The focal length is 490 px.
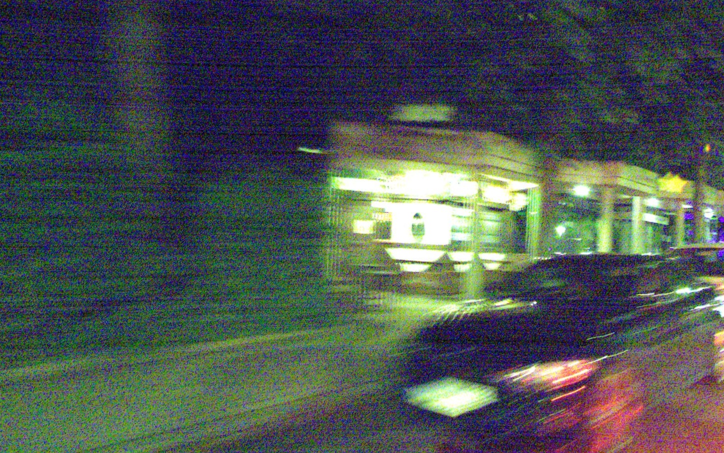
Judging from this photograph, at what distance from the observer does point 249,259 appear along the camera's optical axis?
6.34 m

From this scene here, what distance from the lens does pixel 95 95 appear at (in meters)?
5.63

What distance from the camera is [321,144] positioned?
11.0m

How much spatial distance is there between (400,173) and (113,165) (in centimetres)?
763

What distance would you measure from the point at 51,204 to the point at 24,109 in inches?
39.5

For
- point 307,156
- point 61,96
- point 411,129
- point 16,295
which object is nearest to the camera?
point 16,295

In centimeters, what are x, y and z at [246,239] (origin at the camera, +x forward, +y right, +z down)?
(638, -149, 16)

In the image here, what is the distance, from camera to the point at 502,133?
9.58 meters

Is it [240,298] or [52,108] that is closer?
[52,108]

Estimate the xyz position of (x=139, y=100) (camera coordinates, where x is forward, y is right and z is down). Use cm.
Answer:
(586, -261, -143)

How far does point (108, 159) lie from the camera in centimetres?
509

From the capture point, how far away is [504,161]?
9.82m

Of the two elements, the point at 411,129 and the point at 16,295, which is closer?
the point at 16,295

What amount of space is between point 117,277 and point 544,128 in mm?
7106

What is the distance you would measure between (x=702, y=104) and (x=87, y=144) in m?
13.4

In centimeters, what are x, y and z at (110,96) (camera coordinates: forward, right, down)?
(593, -298, -148)

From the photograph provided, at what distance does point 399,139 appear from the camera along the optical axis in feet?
30.8

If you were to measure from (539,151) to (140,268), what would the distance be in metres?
6.53

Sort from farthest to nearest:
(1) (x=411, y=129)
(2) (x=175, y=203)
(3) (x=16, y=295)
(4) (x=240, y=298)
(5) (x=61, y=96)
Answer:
(1) (x=411, y=129), (2) (x=175, y=203), (4) (x=240, y=298), (5) (x=61, y=96), (3) (x=16, y=295)

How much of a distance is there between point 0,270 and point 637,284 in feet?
19.6

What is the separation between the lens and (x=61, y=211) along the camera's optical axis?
16.1 feet

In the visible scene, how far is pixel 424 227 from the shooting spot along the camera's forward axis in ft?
38.5

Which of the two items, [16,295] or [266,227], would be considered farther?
[266,227]
